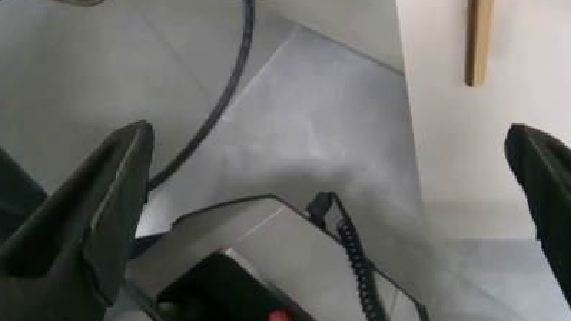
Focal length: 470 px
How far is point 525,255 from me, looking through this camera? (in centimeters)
73.9 centimeters
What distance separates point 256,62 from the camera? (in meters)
1.004 meters
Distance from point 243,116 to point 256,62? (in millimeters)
120 millimeters
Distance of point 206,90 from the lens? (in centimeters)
93.9 centimeters
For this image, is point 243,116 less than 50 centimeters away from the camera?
no
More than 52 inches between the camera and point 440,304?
no
